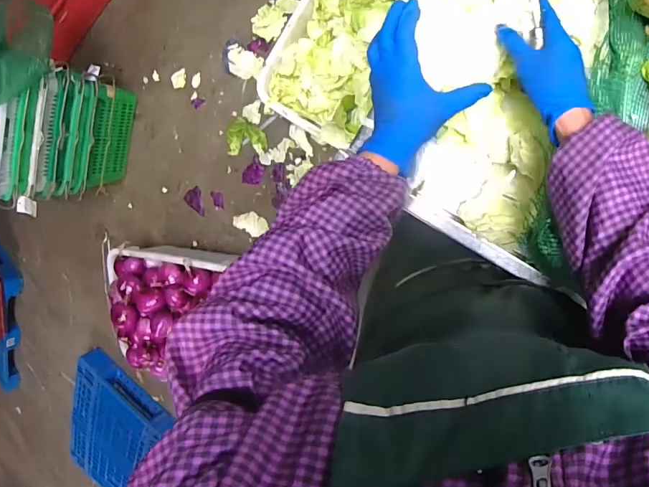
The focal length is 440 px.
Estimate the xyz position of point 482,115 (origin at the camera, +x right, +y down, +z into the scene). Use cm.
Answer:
(18.9, -15.3, 48.8)

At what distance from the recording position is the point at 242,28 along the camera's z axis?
1.398m

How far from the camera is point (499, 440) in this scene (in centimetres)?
19.0

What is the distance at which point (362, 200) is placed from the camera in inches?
15.87

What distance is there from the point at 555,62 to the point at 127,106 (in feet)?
5.299

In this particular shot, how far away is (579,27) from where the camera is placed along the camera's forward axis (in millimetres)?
433

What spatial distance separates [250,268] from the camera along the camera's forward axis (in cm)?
39.0

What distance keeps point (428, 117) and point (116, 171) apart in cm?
155.0

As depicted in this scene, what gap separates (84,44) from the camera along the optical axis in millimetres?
1680

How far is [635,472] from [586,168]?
25.0cm

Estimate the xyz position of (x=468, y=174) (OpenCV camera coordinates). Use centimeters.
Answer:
(17.9, -8.6, 52.4)

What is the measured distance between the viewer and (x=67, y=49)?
5.474 ft

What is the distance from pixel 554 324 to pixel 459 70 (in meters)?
0.275

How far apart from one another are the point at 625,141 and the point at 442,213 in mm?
260

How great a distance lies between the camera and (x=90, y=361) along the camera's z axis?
1.882 m

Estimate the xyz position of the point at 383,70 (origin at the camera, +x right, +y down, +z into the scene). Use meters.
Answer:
(0.057, -0.180, 0.433)

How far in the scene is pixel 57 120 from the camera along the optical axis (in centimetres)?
121.6
